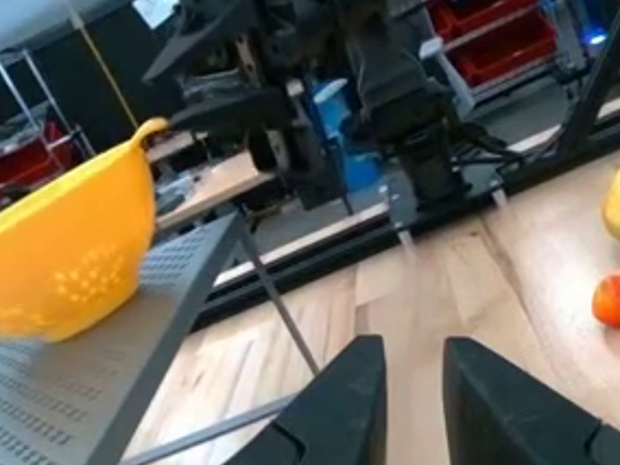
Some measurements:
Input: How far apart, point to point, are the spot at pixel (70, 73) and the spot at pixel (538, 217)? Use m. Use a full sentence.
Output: The distance of the spot at pixel (70, 73) from the spot at pixel (538, 217) is about 4.694 metres.
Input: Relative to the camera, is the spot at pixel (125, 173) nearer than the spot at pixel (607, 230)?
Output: Yes.
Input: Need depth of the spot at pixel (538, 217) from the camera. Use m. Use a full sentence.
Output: In this image, the depth of the spot at pixel (538, 217) is roughly 0.658 metres.
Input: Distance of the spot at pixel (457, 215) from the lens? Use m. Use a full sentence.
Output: Looking through the camera, the spot at pixel (457, 215) is about 0.751 metres away.
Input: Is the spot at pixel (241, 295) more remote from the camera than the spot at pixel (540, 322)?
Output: Yes.
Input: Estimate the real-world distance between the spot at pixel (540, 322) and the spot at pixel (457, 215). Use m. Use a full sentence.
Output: Measured point to point, the spot at pixel (540, 322) and the spot at pixel (457, 215) are 0.278 metres apart.
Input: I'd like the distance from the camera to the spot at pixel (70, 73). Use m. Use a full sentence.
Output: From the viewpoint of this photo, the spot at pixel (70, 73) is 4.859 metres away.
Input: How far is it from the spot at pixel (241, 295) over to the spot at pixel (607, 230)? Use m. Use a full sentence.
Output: Measured in 3D, the distance from the spot at pixel (241, 295) to the spot at pixel (607, 230) is 0.433 metres.
